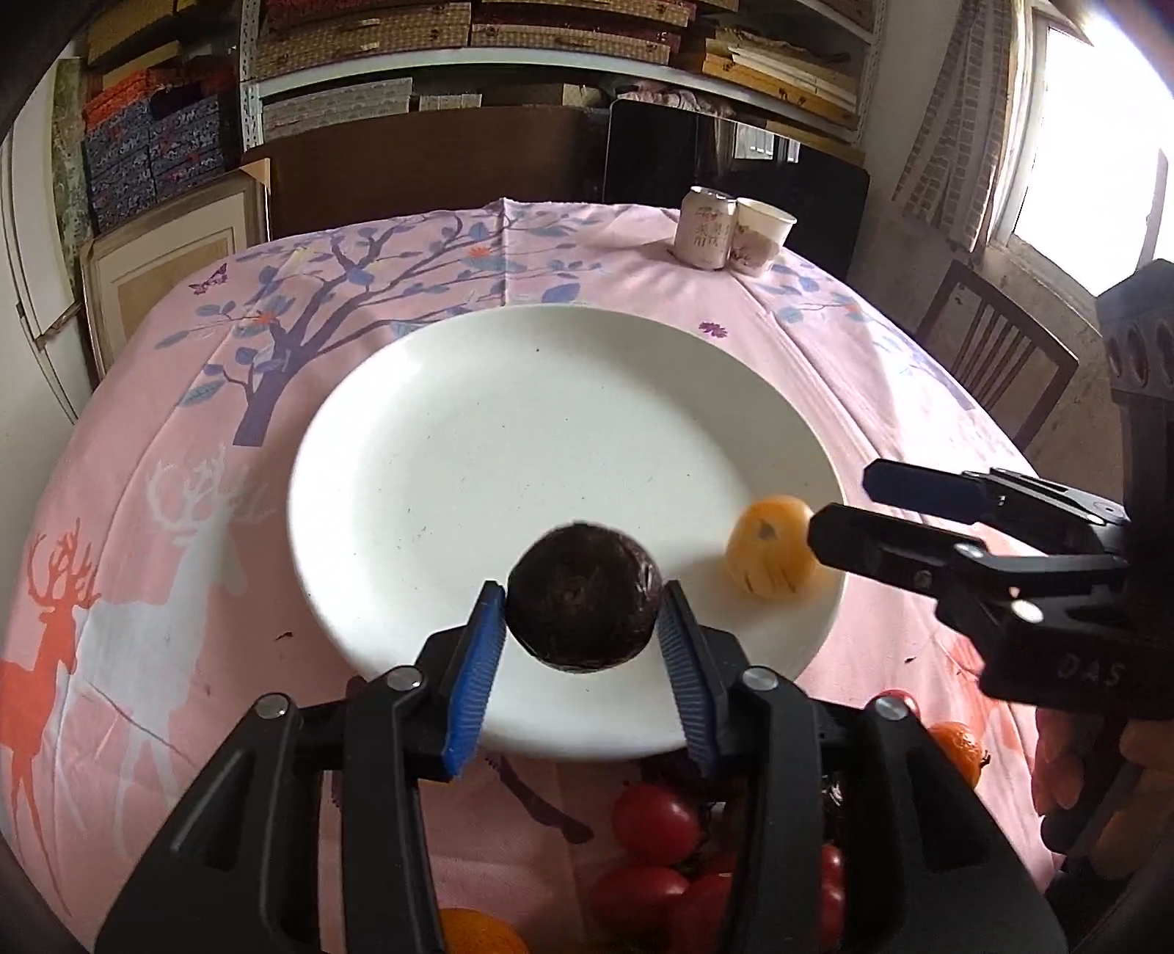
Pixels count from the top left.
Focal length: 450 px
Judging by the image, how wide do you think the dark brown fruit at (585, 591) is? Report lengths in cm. Somewhere near 4cm.
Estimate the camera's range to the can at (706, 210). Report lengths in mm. I'd say 414mm.
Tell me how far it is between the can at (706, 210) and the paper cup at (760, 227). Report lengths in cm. About 7cm, straight-line.
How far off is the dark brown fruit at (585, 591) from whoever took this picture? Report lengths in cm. Approximately 11cm.
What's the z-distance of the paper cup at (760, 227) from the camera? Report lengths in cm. Approximately 43cm.
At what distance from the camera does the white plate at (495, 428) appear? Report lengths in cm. The depth is 24cm.
